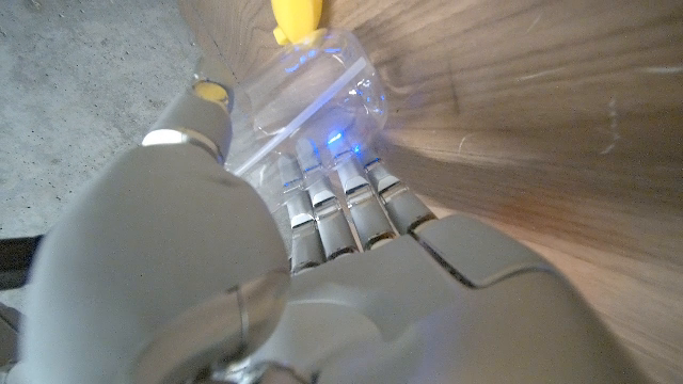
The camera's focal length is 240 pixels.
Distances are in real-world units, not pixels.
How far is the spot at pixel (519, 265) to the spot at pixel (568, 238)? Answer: Just about 8.6 centimetres.
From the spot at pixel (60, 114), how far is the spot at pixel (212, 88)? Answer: They're about 82.7 centimetres apart.
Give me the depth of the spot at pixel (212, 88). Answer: 9.2 centimetres or so.
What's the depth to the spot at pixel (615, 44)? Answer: The depth is 7.0 centimetres.
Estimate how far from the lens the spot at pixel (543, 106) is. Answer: Maybe 9.3 centimetres.
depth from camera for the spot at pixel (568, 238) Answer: That's 11.6 centimetres.
